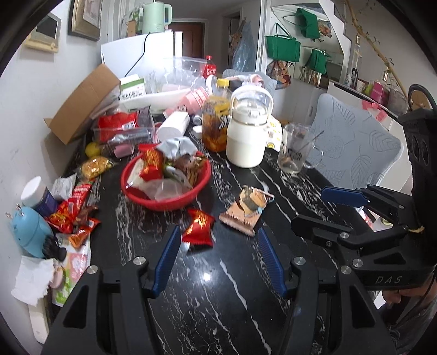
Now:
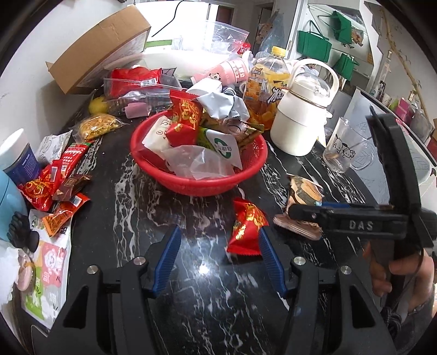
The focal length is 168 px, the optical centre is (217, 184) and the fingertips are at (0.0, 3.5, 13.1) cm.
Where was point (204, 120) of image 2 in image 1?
[166, 159]
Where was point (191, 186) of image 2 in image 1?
[159, 205]
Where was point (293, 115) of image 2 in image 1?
[236, 137]
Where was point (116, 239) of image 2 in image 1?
[120, 244]
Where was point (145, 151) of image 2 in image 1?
[130, 187]
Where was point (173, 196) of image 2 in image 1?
[153, 212]
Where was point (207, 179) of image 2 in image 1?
[168, 199]
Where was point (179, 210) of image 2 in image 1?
[157, 221]
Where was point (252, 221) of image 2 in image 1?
[197, 222]
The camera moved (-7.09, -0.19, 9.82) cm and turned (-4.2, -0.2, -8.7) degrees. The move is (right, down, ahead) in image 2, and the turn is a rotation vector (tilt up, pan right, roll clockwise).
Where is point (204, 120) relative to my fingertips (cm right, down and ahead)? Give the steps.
Same point in image 1: (166, 159)
Lens distortion: small
Without the rotation = (166, 159) rotated by (4.2, 0.2, 8.7) degrees = (171, 139)
Disparity in x = 171 - 204 = -33 px
Pixels from centre = 171 - 217 = -46 px
Depth = (focal length * move right - pixels from centre * move ahead) / disparity = (168 * (-7.09) - (-46) * 9.82) / (-33) = (-1191.12 - (-451.72)) / (-33) = -739.4 / (-33) = 22.4 cm
Right of the camera ~ -1.8 cm
Down from the camera ~ -9.1 cm
Offset = (right, down, depth) - fingertips = (-1.8, -9.1, 22.4) - (0.0, 3.5, 13.1) = (-1.8, -12.6, 9.3) cm
If I closed now, would that point be between the fingertips? no
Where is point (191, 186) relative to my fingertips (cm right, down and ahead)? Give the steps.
Same point in image 1: (159, 205)
Lens distortion: too large to triangulate
Depth by eye ~ 15.1 cm
Right of the camera = (x - centre x) * depth / focal length = (191 - 217) * 15.1 / 168 = -2.3 cm
Down from the camera = (y - centre y) * depth / focal length = (186 - 184) * 15.1 / 168 = 0.2 cm
Offset = (right, down, depth) - fingertips = (-2.3, 0.2, 15.1) - (0.0, 3.5, 13.1) = (-2.3, -3.3, 2.0) cm
If I closed now, would that point be between the fingertips? no
